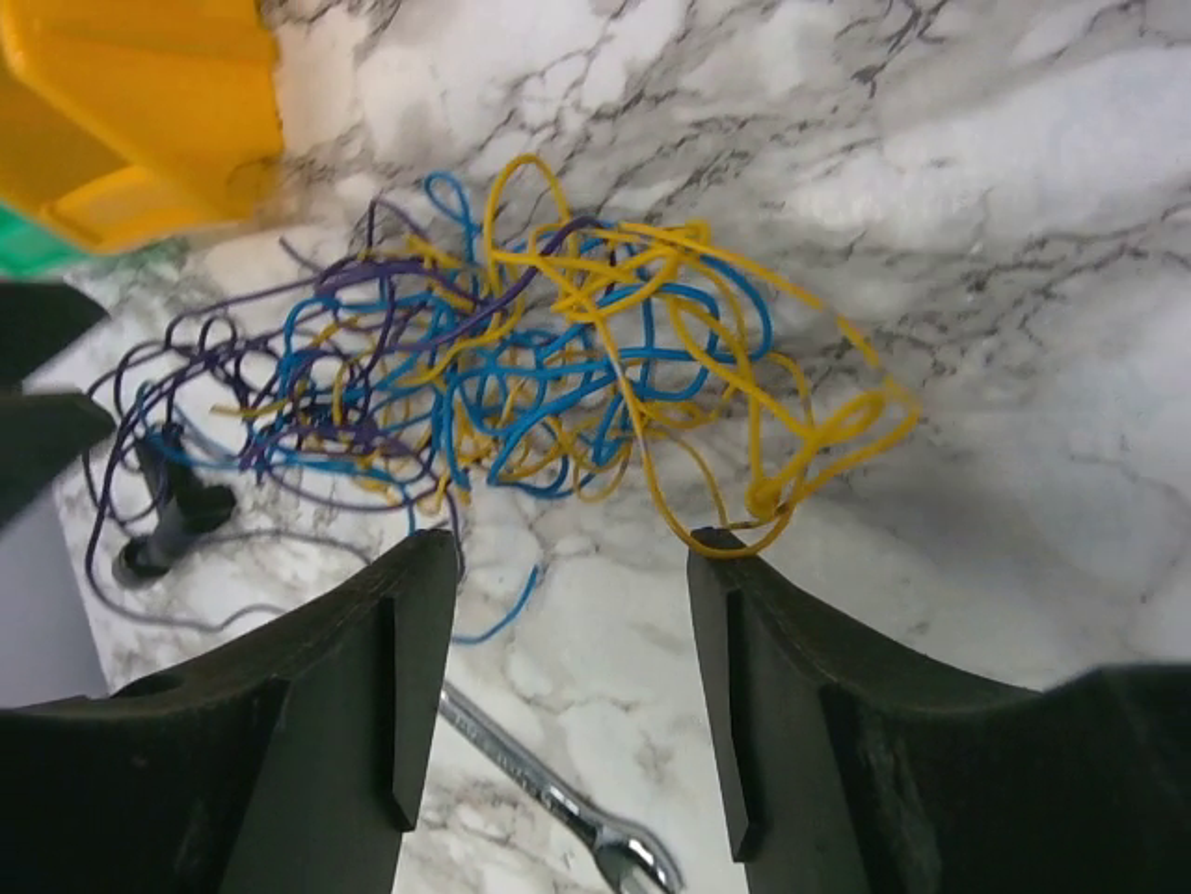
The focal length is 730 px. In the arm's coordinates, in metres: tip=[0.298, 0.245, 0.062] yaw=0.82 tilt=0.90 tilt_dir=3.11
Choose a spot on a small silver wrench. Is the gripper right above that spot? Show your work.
Small silver wrench: at (635, 861)
Going straight down, the gripper lands at: (693, 494)
Offset right in the picture ≈ -0.019 m
Offset up in the picture ≈ -0.125 m
Picture right, in the arm's axes = (cos(yaw), sin(yaw)) = (cos(0.82), sin(0.82)) = (0.682, 0.731)
Picture up, in the arm's axes = (-sin(yaw), cos(yaw)) = (-0.731, 0.682)
Move = offset right × picture right + offset up × picture up = -0.019 × (0.682, 0.731) + (-0.125) × (-0.731, 0.682) = (0.078, -0.099) m
Target = tip + move = (0.298, 0.245) + (0.078, -0.099) = (0.376, 0.146) m
Distance to move = √(0.078² + (-0.099)²) = 0.126 m
Lined up (within 0.02 m)? 0.126 ≥ 0.02, so no
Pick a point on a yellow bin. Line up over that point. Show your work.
Yellow bin: at (138, 103)
Going straight down, the gripper lands at: (693, 494)
Offset right in the picture ≈ -0.160 m
Offset up in the picture ≈ 0.104 m
Picture right, in the arm's axes = (cos(yaw), sin(yaw)) = (cos(0.82), sin(0.82)) = (0.682, 0.731)
Picture up, in the arm's axes = (-sin(yaw), cos(yaw)) = (-0.731, 0.682)
Move = offset right × picture right + offset up × picture up = -0.160 × (0.682, 0.731) + 0.104 × (-0.731, 0.682) = (-0.185, -0.046) m
Target = tip + move = (0.298, 0.245) + (-0.185, -0.046) = (0.113, 0.199) m
Distance to move = √((-0.185)² + (-0.046)²) = 0.191 m
Lined up before moving (within 0.02 m)? 0.191 ≥ 0.02, so no
